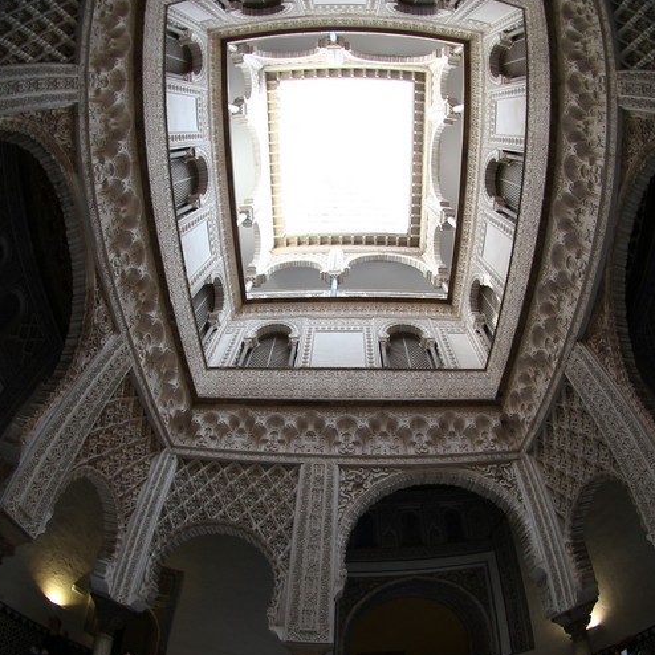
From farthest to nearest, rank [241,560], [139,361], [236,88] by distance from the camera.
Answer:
1. [236,88]
2. [241,560]
3. [139,361]

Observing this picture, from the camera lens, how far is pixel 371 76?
923 centimetres

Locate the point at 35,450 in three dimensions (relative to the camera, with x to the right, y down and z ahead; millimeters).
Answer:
(-2004, 845, 4718)

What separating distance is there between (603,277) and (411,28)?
399 centimetres

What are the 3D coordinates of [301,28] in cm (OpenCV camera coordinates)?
(-27, -316, 757)

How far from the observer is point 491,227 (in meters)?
7.21

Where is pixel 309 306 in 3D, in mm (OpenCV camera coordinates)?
(-212, -238, 8309)

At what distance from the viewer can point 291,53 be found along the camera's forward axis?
8.82m

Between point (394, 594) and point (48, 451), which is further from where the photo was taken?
point (394, 594)

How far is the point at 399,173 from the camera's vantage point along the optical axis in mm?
9796

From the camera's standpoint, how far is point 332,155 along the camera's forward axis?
33.1 ft

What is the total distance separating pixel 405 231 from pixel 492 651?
217 inches

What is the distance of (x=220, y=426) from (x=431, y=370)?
2.04m

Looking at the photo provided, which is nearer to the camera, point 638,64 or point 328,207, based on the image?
point 638,64

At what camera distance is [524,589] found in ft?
21.9

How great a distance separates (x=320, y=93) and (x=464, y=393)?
512 centimetres

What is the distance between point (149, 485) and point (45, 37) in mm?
3282

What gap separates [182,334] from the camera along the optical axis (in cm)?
602

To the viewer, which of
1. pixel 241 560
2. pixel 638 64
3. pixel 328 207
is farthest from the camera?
pixel 328 207

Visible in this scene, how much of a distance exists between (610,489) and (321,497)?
2.53 metres

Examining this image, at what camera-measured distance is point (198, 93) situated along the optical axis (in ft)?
24.0

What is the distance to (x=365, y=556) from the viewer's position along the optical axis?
7.30 m

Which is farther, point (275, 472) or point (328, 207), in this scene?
point (328, 207)
